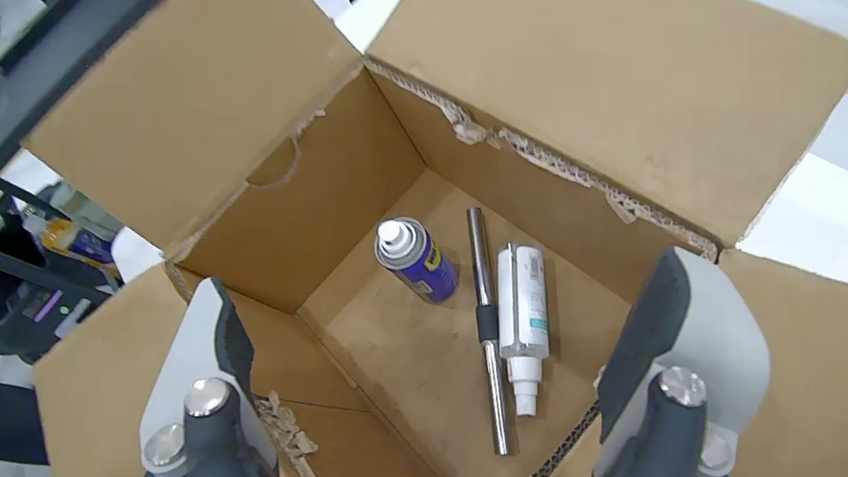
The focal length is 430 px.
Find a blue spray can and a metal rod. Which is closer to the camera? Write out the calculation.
Blue spray can: at (418, 261), depth ≈ 32.3 cm
Metal rod: at (487, 335), depth ≈ 35.7 cm
Comparison: 32.3 < 35.7
Closer to the camera: blue spray can
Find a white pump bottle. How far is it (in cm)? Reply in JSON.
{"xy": [525, 316], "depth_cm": 33.4}
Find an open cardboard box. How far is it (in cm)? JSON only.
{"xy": [608, 61], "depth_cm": 24.9}
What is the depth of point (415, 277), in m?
0.336
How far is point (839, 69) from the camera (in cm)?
19.7
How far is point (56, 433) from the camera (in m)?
0.256
